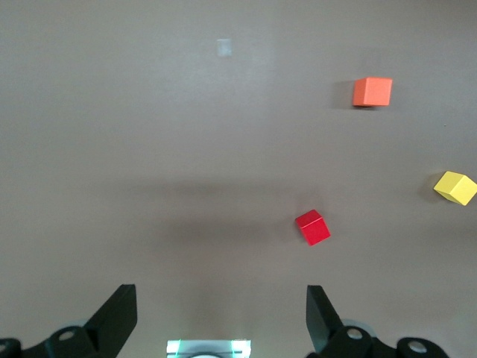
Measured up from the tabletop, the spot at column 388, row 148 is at 0 mm.
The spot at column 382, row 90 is 46 mm above the tabletop.
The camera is 575 mm above the tabletop.
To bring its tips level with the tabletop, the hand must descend 430 mm.
